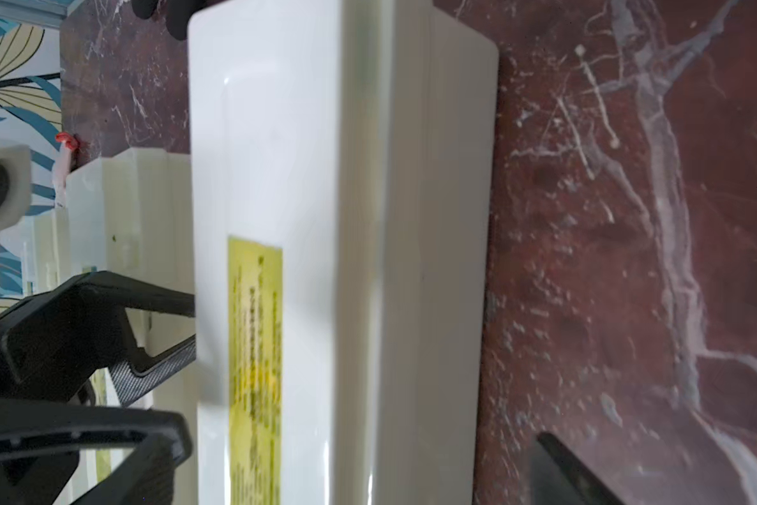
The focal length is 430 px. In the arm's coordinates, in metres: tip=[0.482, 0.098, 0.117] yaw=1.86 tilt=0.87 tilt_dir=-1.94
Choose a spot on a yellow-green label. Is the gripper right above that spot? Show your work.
Yellow-green label: pixel (256, 291)
Where the gripper would land: (528, 352)
Offset right in the picture ≈ -0.048 m
Offset up in the picture ≈ 0.028 m
Picture right, in the arm's axes = (cos(yaw), sin(yaw)) = (cos(1.86), sin(1.86)) = (-0.285, 0.958)
Picture up, in the arm's axes = (-sin(yaw), cos(yaw)) = (-0.958, -0.285)
Move = offset right × picture right + offset up × picture up = -0.048 × (-0.285, 0.958) + 0.028 × (-0.958, -0.285) = (-0.013, -0.054) m
Goal = tip + move = (0.482, 0.098) + (-0.013, -0.054) = (0.469, 0.044) m
Distance to move = √((-0.013)² + (-0.054)²) = 0.056 m
Lined up (within 0.02 m)? 0.056 ≥ 0.02, so no
